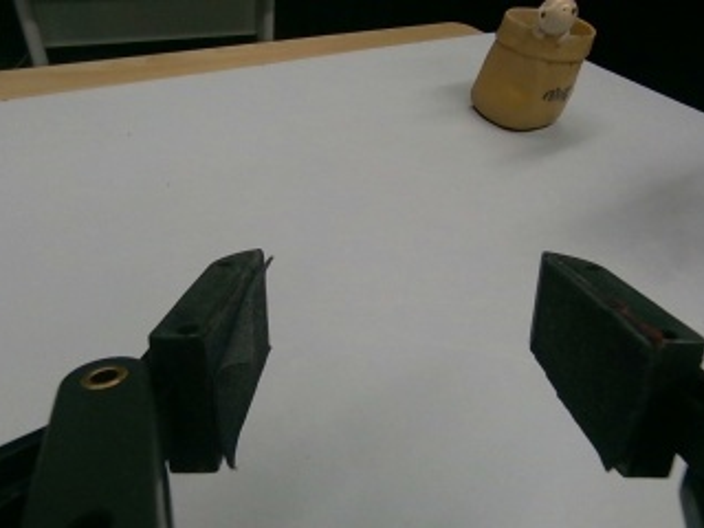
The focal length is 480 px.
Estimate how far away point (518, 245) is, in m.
0.292
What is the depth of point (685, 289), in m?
0.286
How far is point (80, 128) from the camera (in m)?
0.316
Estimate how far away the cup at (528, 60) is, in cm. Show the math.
Physical size: about 7.4 cm
Opposite edges: (493, 45), (575, 81)
Size in pixels = sqrt((575 - 493)^2 + (81 - 45)^2) = 90 px
Distance from the camera = focal length * physical size / size in pixels = 480 * 7.4 / 90 = 39.5 cm
